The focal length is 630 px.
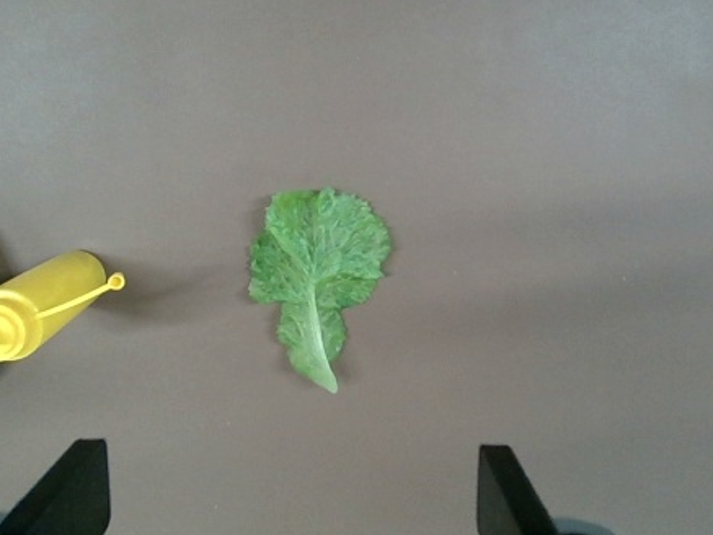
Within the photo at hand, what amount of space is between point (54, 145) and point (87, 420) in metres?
0.24

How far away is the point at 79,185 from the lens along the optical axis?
51.5 cm

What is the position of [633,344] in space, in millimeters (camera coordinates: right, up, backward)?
(256, -71, -592)

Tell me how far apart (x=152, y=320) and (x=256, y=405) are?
0.12 meters

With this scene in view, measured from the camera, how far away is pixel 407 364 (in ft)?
1.89

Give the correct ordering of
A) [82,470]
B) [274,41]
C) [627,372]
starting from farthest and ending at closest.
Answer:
[627,372]
[274,41]
[82,470]

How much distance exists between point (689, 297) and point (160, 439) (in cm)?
49.8

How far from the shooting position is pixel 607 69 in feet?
1.75

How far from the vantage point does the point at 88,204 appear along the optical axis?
52.0 cm

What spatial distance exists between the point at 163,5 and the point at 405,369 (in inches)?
14.62

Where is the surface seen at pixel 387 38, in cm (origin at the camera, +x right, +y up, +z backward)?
(2.6, 18.9, -51.2)

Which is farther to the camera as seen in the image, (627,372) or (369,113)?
(627,372)

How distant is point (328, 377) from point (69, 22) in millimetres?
360

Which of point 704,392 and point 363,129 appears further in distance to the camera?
point 704,392

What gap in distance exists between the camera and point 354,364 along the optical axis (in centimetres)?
57.2

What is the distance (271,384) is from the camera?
56.9 cm

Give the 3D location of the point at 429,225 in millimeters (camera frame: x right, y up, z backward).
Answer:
(63, 37, -550)

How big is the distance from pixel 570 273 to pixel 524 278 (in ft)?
0.14

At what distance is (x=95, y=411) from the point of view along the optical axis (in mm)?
561

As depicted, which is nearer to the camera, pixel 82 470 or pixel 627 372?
pixel 82 470

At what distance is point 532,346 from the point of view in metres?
0.58

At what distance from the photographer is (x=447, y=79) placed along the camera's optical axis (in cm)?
52.3

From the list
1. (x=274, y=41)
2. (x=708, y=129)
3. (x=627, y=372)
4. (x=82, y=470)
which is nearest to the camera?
(x=82, y=470)
